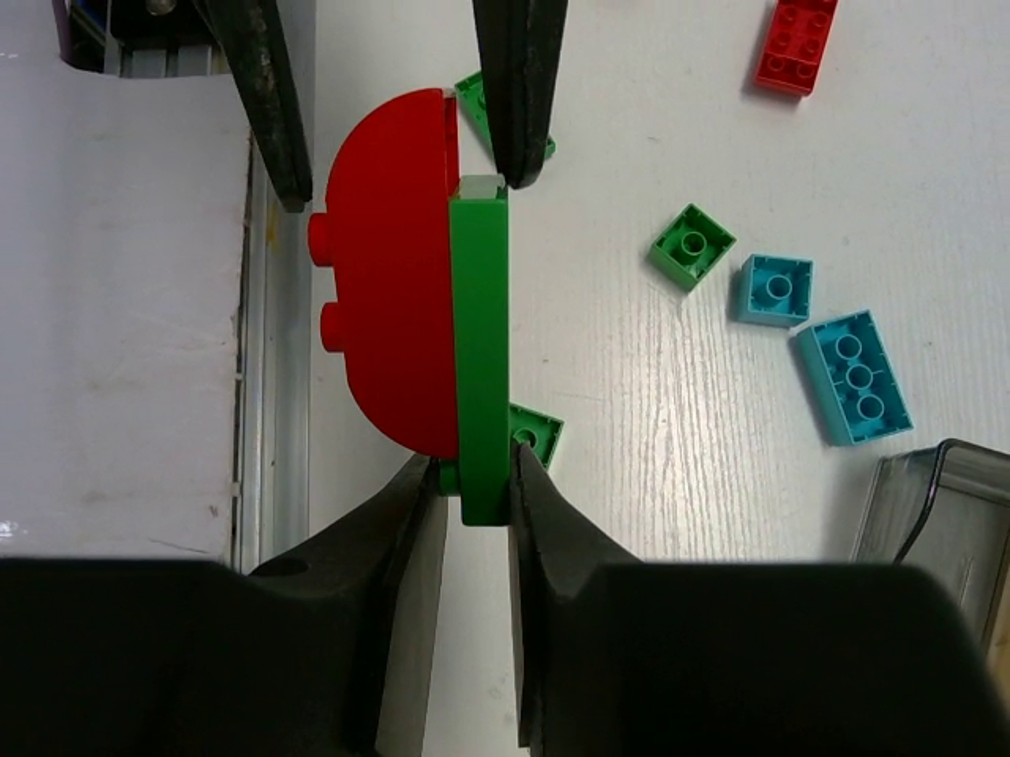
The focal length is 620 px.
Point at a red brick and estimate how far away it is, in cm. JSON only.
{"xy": [797, 40], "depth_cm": 34.1}
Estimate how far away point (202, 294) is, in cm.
35.9
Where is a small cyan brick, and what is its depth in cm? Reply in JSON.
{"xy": [774, 289], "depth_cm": 32.9}
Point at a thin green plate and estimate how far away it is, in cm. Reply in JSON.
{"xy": [482, 347], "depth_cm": 10.7}
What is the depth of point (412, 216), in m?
0.099
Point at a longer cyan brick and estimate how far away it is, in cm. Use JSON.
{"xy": [852, 376], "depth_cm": 32.2}
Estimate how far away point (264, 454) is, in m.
0.350
